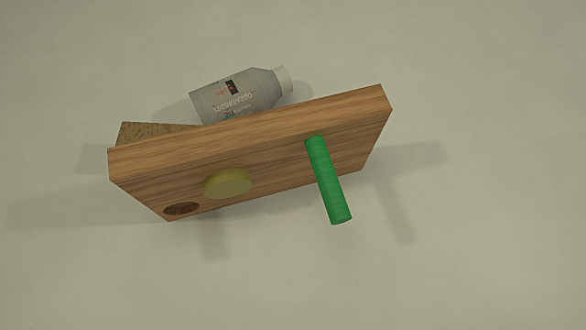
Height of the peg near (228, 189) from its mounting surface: 0.4 inches
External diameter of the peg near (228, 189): 1.5 inches
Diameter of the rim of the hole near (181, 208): 1.2 inches
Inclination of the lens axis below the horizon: 67°
